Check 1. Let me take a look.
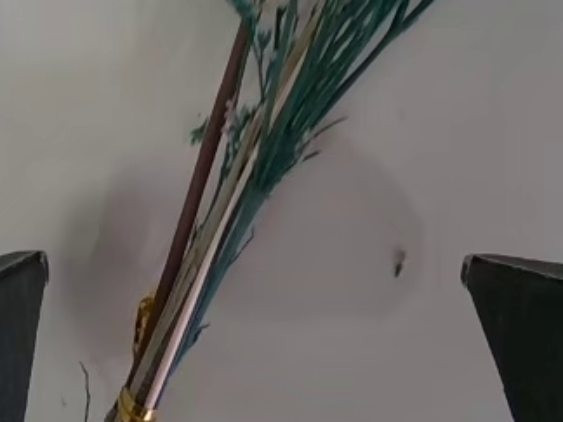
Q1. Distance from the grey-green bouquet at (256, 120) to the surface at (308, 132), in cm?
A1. 1.4 centimetres

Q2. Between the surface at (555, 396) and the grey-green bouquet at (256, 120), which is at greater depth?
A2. The grey-green bouquet at (256, 120)

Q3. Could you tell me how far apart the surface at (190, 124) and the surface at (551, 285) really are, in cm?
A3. 6.9 centimetres

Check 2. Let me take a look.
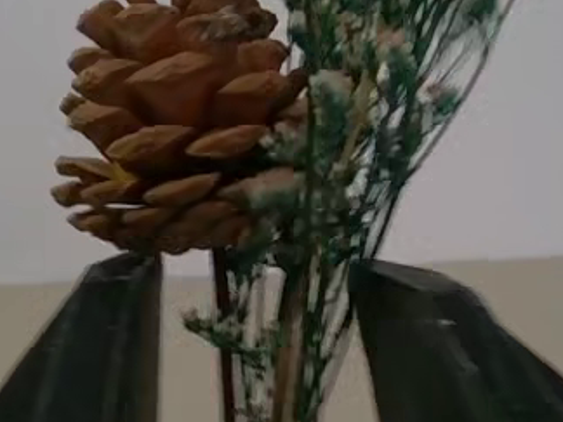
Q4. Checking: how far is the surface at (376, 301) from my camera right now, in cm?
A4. 9.5 centimetres

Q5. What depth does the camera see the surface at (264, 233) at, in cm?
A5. 9.4 centimetres

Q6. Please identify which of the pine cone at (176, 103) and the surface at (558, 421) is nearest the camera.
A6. The surface at (558, 421)

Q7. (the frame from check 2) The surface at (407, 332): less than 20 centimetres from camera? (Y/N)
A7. Y

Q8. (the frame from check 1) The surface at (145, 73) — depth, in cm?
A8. 12.8 centimetres

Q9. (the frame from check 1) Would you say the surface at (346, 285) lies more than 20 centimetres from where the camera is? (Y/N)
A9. N

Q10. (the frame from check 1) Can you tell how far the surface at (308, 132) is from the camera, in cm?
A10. 12.7 centimetres

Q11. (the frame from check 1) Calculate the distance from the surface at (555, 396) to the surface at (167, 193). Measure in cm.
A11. 7.2 centimetres

